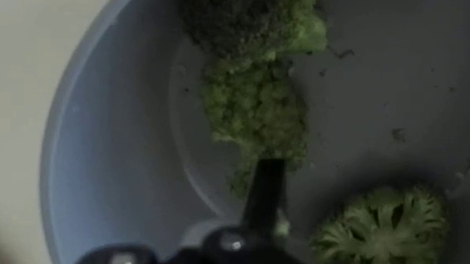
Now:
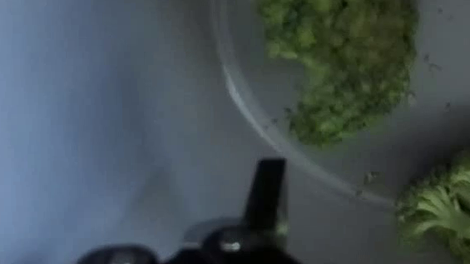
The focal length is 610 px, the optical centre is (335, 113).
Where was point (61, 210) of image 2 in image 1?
[96, 240]
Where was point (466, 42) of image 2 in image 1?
[343, 122]
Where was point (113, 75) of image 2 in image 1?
[116, 159]
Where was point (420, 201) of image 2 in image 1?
[325, 234]
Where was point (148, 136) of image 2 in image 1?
[135, 201]
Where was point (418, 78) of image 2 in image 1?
[314, 149]
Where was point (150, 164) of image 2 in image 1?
[138, 220]
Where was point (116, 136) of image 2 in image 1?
[119, 199]
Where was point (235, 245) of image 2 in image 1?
on the gripper
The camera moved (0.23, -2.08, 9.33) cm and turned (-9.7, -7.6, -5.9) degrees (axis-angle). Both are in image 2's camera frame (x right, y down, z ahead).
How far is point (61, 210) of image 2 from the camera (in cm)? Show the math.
Match in image 1: (96, 240)
Lens distortion: small
Corrected for the turn = (96, 240) rotated by (9.7, 7.6, 5.9) degrees = (183, 112)
Parallax in x = 183 − 61 = 122 px
Pixels from centre = 183 − 335 = -152 px
Depth = (focal length × move right − pixels from centre × move ahead) ÷ parallax = (610 × 0.23 − (-152) × 9.33) ÷ 122 = (140.3 − (-1418.16)) ÷ 122 = 1558.46 ÷ 122 = 12.8 cm
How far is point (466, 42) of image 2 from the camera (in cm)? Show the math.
Match in image 1: (343, 122)
Lens distortion: small
Corrected for the turn = (343, 122) rotated by (9.7, 7.6, 5.9) degrees = (430, 23)
Parallax in x = 430 − 466 = -36 px
Pixels from centre = 430 − 335 = 95 px
Depth = (focal length × move right − pixels from centre × move ahead) ÷ parallax = (610 × 0.23 − 95 × 9.33) ÷ (-36) = (140.3 − 886.35) ÷ (-36) = -746.05 ÷ (-36) = 20.7 cm
